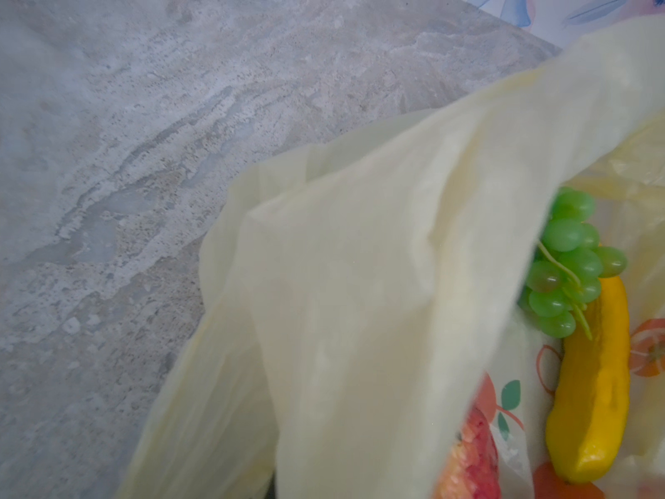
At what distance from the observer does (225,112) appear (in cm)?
17.7

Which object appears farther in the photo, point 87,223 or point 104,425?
point 87,223

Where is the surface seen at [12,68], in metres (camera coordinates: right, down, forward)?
(-0.169, -0.090, 0.137)

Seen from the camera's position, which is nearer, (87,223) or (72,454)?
(72,454)

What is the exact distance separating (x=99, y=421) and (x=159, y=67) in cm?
18.6

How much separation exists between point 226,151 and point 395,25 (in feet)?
0.82

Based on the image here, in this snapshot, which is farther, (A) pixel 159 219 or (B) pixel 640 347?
(B) pixel 640 347

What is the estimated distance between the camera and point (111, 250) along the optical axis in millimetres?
124

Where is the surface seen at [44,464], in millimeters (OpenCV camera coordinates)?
(-102, 71, 91)

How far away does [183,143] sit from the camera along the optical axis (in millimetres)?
158

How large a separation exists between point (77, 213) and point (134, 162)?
37mm

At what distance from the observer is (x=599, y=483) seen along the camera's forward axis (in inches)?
6.32

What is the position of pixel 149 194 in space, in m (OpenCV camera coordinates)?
(-0.096, -0.027, 0.140)

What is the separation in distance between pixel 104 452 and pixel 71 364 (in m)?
0.03

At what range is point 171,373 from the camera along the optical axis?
0.12m

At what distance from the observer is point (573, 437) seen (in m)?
0.17

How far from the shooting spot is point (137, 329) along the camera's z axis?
11.7cm

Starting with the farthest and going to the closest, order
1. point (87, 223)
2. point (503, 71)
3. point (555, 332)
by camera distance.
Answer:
1. point (503, 71)
2. point (555, 332)
3. point (87, 223)

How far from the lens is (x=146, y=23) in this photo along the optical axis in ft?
0.59

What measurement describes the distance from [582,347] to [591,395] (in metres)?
0.03

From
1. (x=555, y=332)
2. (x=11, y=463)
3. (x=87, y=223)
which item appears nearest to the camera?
(x=11, y=463)

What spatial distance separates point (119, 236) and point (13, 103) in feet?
0.28

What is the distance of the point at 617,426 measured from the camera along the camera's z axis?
6.51 inches
